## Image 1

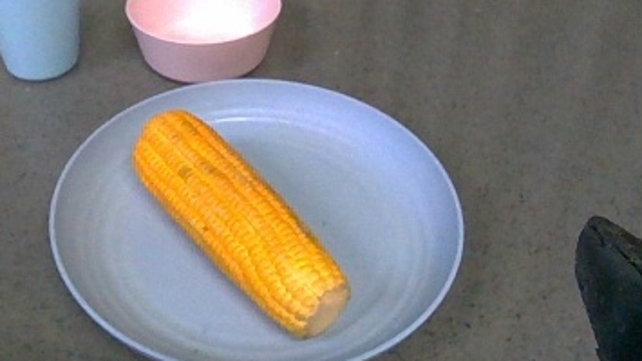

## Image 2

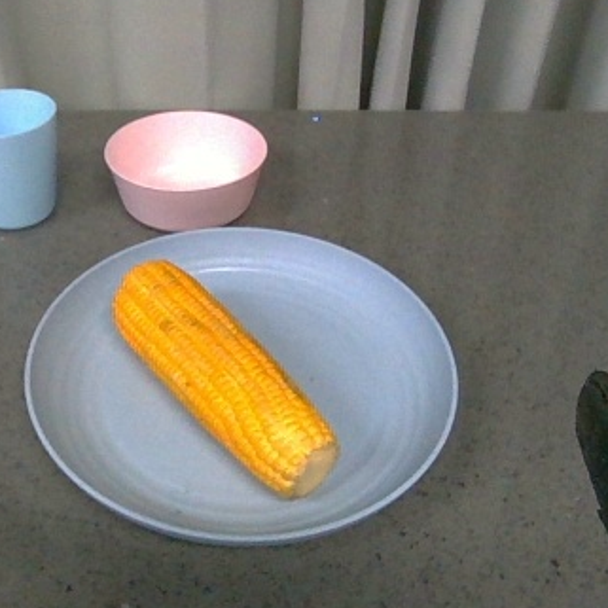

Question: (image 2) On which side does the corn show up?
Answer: Left

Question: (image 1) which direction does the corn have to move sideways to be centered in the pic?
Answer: Right

